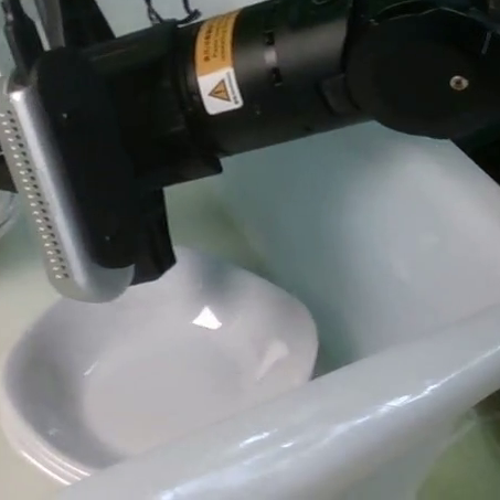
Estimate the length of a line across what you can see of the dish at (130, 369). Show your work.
Actual size ≈ 13.3 cm
Edge pixels: (9, 416), (290, 295)
Size in pixels = √((290 - 9)² + (416 - 295)²) = 306 px
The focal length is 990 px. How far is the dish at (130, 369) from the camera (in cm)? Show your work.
Distance from the camera = focal length × actual size / size in pixels = 990 × 13.3 / 306 = 43.0 cm
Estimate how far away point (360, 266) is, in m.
0.459
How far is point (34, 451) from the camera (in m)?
0.401
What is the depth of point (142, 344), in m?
0.474
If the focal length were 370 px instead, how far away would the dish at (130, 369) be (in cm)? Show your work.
Distance from the camera = focal length × actual size / size in pixels = 370 × 13.3 / 306 = 16.1 cm
